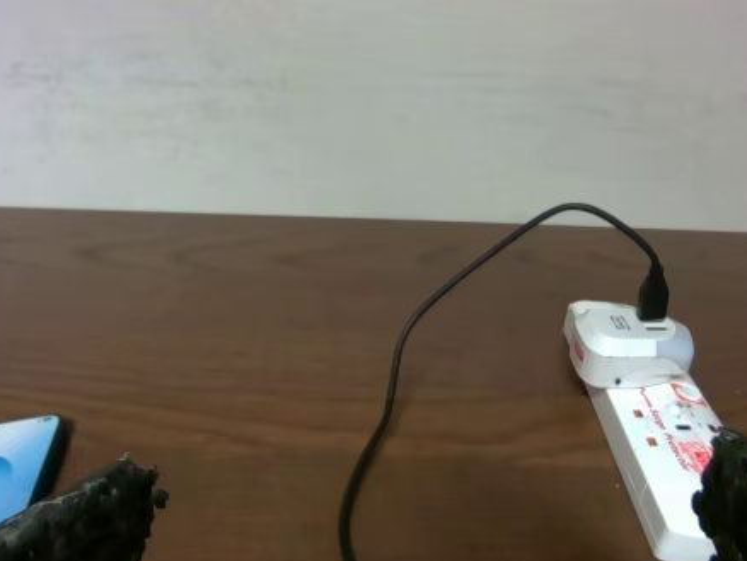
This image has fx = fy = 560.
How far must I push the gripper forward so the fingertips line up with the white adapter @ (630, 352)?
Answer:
21.1cm
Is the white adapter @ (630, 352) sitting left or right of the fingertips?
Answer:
Right
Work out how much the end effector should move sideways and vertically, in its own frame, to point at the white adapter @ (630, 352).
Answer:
12.6cm to the right, 8.8cm down
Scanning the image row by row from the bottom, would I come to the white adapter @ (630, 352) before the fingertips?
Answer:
No
